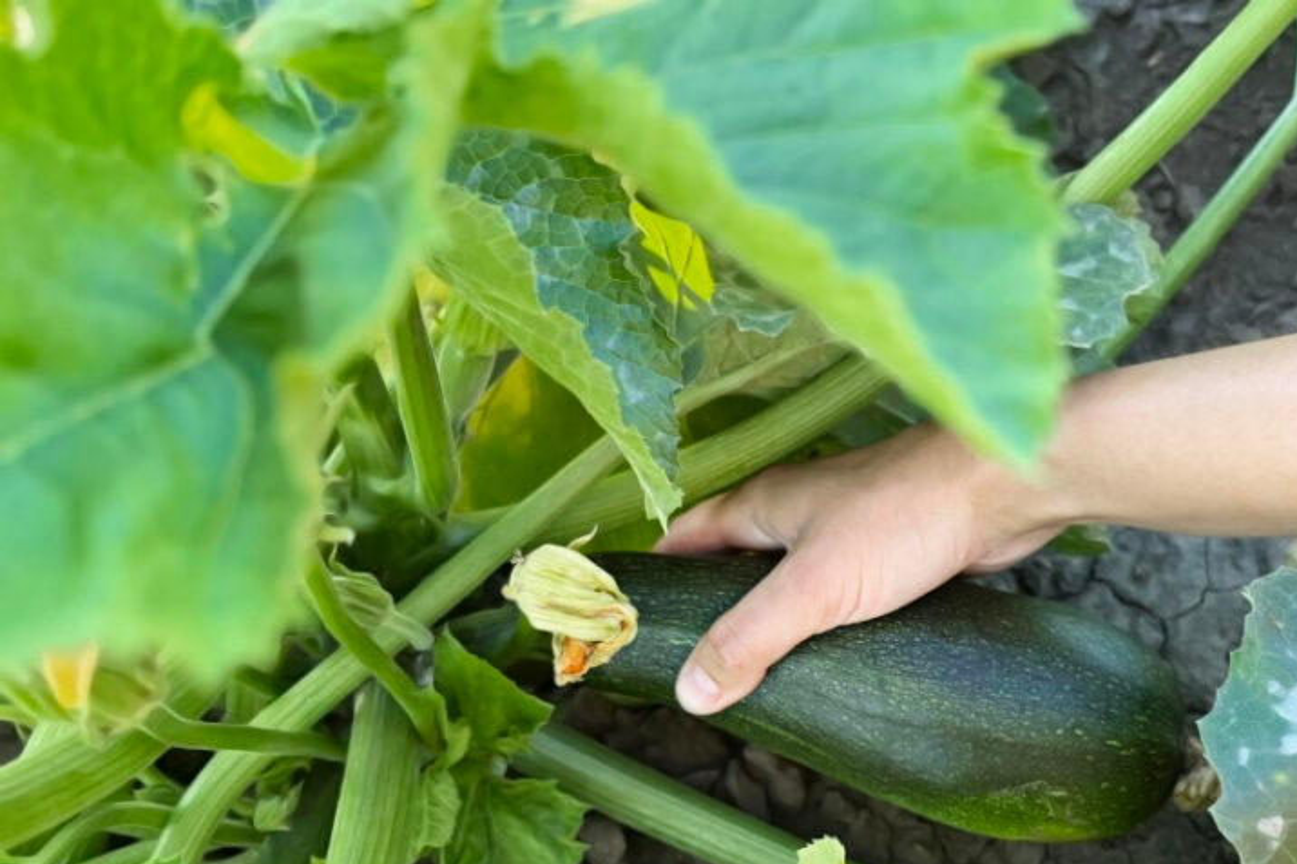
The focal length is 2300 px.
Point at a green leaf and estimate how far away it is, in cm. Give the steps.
Position in the image: (567, 287)
Endpoints: (473, 131), (680, 500)
Size in pixels = √((680 − 473)² + (500 − 131)²) = 423 px
True size ≈ 12.7 cm
Depth = focal length × true size ÷ size in pixels = 2300 × 12.7 ÷ 423 = 69.1 cm
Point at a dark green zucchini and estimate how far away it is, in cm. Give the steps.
Position in the image: (935, 701)
Endpoints: (598, 560), (1180, 761)
Size in pixels = √((1180 − 598)² + (761 − 560)²) = 616 px
True size ≈ 23.3 cm
Depth = focal length × true size ÷ size in pixels = 2300 × 23.3 ÷ 616 = 87.0 cm
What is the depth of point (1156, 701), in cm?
89.1
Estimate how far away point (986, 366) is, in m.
0.479
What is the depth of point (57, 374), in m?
0.501
